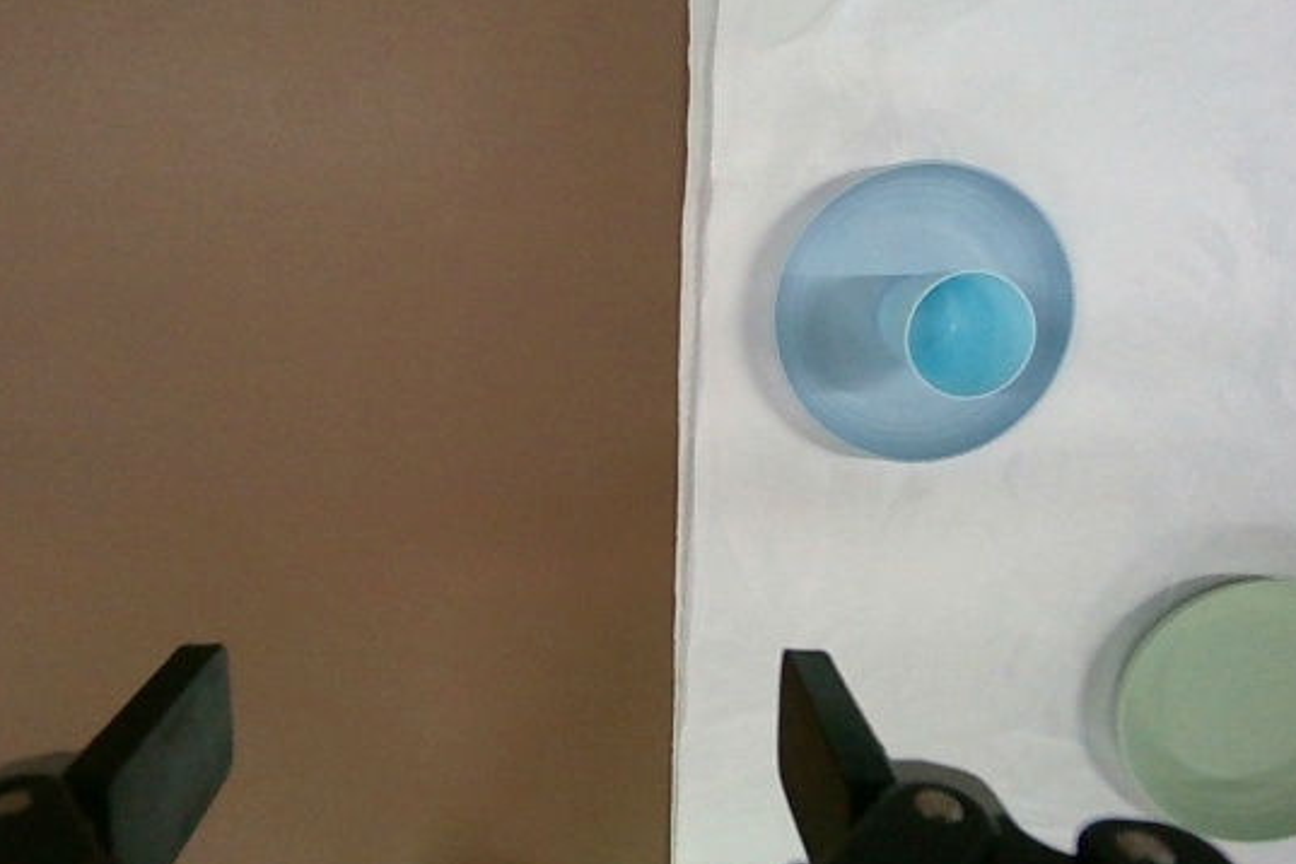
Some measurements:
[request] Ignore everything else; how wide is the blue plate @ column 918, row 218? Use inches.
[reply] 7.9 inches
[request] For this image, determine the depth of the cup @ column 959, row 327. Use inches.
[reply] 23.7 inches
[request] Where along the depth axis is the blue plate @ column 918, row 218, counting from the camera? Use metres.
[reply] 0.617 metres
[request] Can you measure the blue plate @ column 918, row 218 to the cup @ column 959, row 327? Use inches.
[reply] 3.0 inches
